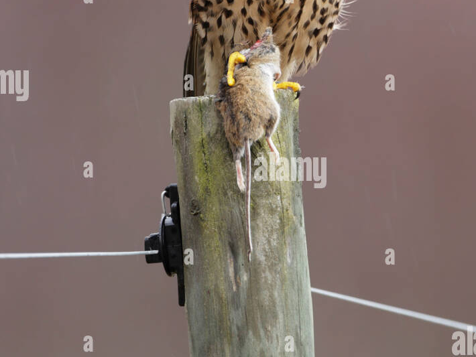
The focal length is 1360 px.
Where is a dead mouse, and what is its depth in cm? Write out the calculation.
Position in the image: (251, 106)
Endpoints: (249, 260), (267, 27)
Span in pixels = √((267 − 249)² + (260 − 27)²) = 234 px
Real span ≈ 16.4 cm
Distance from the camera = focal length × real span ÷ span in pixels = 1360 × 16.4 ÷ 234 = 95.3 cm
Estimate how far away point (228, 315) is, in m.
0.930
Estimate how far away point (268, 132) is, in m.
0.953
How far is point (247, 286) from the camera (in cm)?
93.0
